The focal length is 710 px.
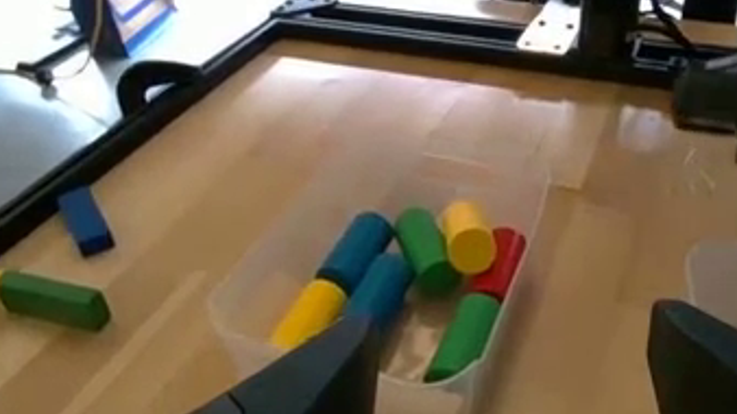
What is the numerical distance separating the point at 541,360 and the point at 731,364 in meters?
0.351

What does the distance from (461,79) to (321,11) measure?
0.229 meters

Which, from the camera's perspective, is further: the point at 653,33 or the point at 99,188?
the point at 653,33

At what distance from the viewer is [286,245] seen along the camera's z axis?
20.34 inches

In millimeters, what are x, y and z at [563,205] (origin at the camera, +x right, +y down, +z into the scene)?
(151, -1, 532)

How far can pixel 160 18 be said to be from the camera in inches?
127.03

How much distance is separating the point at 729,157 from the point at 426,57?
32.9cm

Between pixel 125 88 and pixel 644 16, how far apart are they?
542 millimetres

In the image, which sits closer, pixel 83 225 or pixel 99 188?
pixel 83 225

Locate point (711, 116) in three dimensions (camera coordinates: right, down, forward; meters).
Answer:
(0.149, -0.039, 0.293)

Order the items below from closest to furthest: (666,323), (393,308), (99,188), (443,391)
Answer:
(666,323) → (443,391) → (393,308) → (99,188)

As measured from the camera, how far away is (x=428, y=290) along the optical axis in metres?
0.447

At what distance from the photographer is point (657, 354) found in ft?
0.322

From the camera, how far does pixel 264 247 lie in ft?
1.654

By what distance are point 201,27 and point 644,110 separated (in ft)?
9.078

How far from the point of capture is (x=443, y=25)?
2.626ft

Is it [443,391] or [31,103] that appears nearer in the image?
[443,391]

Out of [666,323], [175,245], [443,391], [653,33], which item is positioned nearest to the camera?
[666,323]

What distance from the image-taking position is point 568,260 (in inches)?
19.04

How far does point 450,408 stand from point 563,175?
0.279 metres

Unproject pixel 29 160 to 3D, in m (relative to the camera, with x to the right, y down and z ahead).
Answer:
(-1.112, -0.154, 2.422)

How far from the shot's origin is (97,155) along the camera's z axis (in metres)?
0.618

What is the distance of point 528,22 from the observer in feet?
2.587
